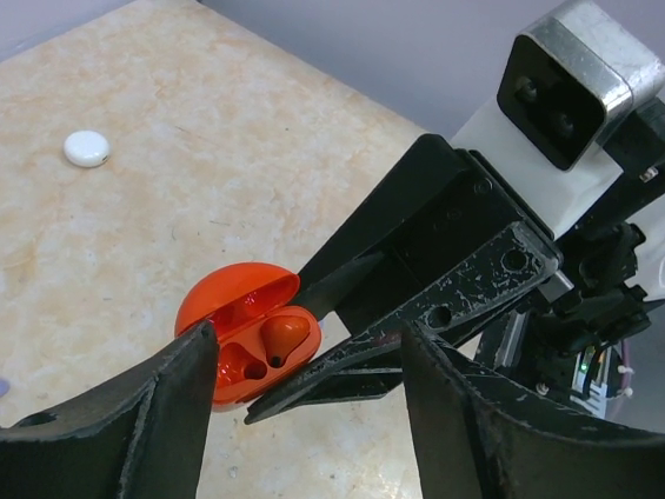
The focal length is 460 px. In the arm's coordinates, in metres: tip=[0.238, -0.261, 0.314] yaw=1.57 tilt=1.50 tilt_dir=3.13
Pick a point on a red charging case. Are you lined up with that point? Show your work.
Red charging case: at (268, 338)
Spot straight below the gripper: (303, 350)
Error right in the image ≈ -0.013 m
Error up in the image ≈ 0.002 m
Image right, in the arm's axes = (cos(yaw), sin(yaw)) = (cos(1.57), sin(1.57)) = (0.001, 1.000)
Image up, in the arm's axes = (-sin(yaw), cos(yaw)) = (-1.000, 0.001)
Move = error right * image right + error up * image up = -0.013 * (0.001, 1.000) + 0.002 * (-1.000, 0.001) = (-0.002, -0.013) m
Target = tip + move = (0.238, -0.261) + (-0.002, -0.013) = (0.236, -0.274) m
Length of the move = sqrt((-0.002)^2 + (-0.013)^2) = 0.013 m
Lined up (within 0.02 m)? 0.013 < 0.02, so yes
